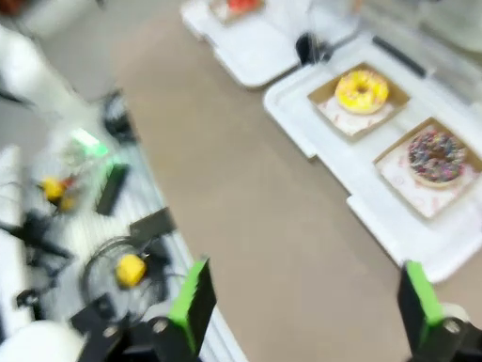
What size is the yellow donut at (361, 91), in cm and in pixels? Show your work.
True span: about 9.5 cm
Edge pixels: (338, 81), (385, 104)
Span in the image = sqrt((385 - 338)^2 + (104 - 81)^2) = 52 px
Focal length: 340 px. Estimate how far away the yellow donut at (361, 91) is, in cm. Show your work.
Depth = focal length * true span / span in the image = 340 * 9.5 / 52 = 62.1 cm
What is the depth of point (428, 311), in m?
0.10
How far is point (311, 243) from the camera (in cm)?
50.7
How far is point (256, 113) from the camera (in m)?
0.65
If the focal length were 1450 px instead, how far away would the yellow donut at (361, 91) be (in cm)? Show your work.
Depth = focal length * true span / span in the image = 1450 * 9.5 / 52 = 264.9 cm
